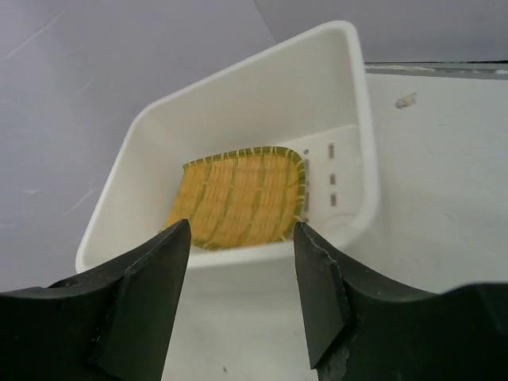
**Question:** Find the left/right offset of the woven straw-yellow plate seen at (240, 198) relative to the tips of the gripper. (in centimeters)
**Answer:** left 1.4 cm

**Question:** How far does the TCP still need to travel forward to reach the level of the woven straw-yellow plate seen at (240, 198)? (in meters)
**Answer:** approximately 0.200 m

